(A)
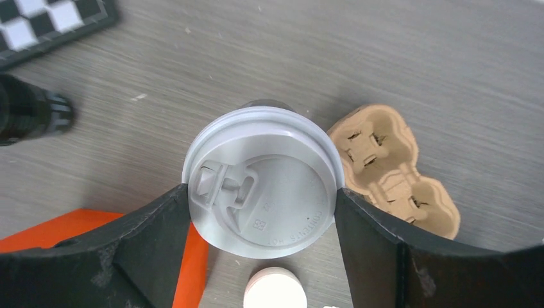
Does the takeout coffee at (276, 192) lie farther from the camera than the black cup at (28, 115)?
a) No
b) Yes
a
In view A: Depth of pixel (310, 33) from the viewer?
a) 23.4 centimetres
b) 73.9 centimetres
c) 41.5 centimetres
c
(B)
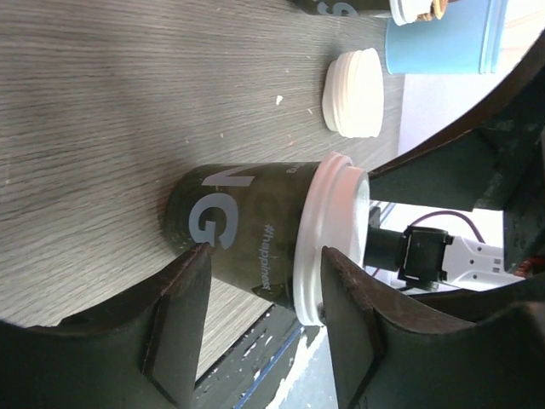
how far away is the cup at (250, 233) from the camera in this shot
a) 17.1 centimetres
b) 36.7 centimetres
a
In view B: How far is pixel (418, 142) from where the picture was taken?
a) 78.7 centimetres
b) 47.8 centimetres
a
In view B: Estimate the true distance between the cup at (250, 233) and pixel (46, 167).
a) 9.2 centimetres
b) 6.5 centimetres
a
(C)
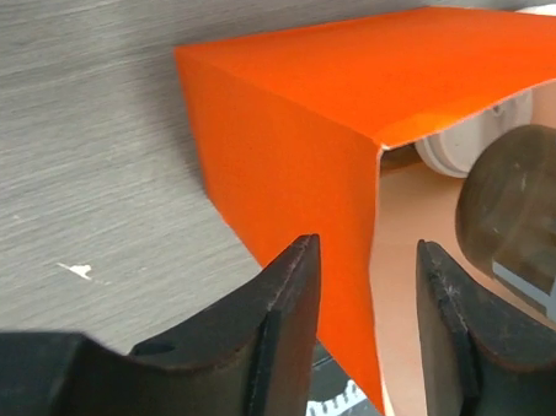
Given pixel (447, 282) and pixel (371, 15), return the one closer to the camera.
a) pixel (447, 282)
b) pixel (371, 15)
a
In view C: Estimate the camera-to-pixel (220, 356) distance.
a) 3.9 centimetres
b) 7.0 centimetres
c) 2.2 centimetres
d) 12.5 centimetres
b
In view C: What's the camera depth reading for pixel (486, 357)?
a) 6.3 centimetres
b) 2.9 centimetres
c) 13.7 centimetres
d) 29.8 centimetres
a
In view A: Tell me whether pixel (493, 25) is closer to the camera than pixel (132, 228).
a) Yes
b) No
b
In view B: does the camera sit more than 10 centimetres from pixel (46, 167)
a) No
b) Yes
b
